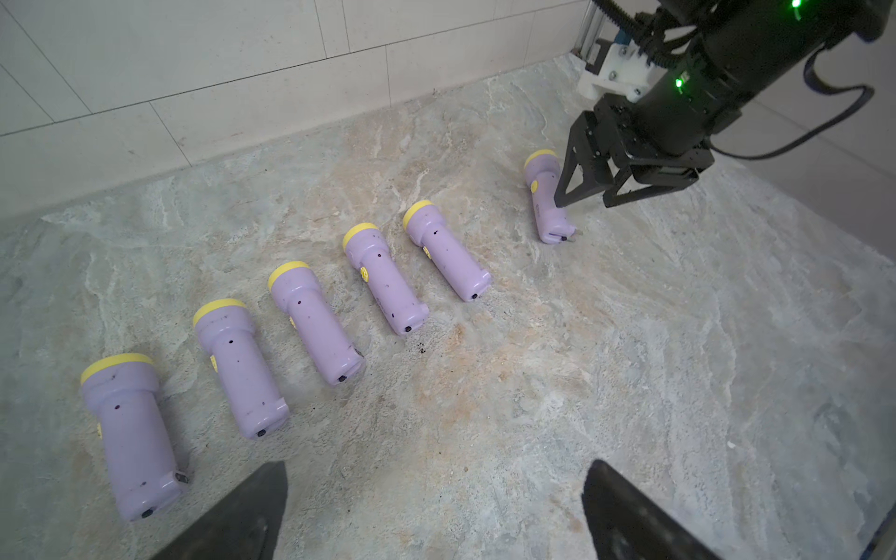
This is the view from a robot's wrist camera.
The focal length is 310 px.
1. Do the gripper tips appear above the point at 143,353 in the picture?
No.
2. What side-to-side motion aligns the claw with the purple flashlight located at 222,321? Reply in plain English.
The left-right offset of the purple flashlight located at 222,321 with respect to the end effector is 18.9 cm to the left.
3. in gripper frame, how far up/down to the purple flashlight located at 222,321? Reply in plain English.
The gripper's vertical error to the purple flashlight located at 222,321, expressed in its own frame, is 5.8 cm down.
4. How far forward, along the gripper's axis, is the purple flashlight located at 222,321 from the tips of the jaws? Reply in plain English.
The gripper's remaining advance to be level with the purple flashlight located at 222,321 is 17.5 cm.
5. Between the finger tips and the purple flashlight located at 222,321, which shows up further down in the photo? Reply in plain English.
In the photo, the finger tips appear further down.
